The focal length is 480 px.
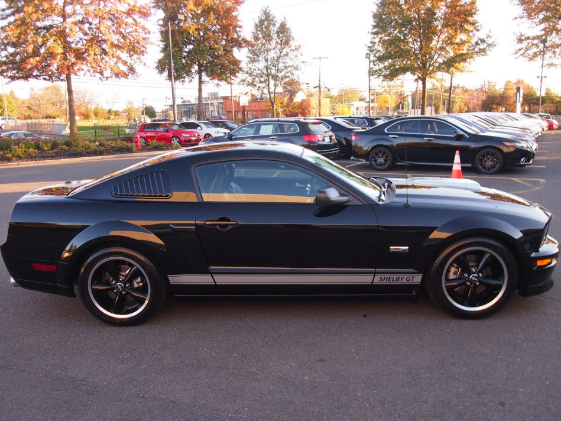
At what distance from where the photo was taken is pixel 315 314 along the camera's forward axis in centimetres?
412

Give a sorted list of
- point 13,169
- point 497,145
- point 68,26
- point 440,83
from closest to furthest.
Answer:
point 497,145 < point 13,169 < point 68,26 < point 440,83

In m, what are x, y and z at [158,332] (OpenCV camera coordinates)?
(-1.00, 1.00, 3.87)

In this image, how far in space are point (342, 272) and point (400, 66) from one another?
3116 centimetres

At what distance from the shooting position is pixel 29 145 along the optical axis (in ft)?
73.2

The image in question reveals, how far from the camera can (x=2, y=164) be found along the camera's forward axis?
65.2ft

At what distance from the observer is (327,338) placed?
3678 mm

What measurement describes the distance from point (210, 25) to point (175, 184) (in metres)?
35.6

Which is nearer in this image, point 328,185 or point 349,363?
point 349,363

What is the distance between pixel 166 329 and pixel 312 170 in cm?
180

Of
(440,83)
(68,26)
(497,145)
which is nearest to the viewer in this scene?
(497,145)

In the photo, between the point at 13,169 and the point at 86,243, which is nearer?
the point at 86,243

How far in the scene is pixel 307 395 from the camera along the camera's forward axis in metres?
2.95

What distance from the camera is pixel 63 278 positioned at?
397 cm

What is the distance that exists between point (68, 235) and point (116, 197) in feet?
1.63

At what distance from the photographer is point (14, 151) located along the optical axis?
69.9 ft

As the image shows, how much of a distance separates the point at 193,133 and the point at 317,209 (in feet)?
79.7

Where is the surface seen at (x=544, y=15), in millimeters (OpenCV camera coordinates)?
(18818, -13913, 34572)

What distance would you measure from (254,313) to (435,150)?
9.92m

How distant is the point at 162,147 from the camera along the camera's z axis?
2617cm

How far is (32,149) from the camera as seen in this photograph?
2202 cm

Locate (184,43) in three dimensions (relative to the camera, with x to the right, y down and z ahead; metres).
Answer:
(-7.28, -12.60, 36.11)

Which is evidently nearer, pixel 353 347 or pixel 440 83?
pixel 353 347
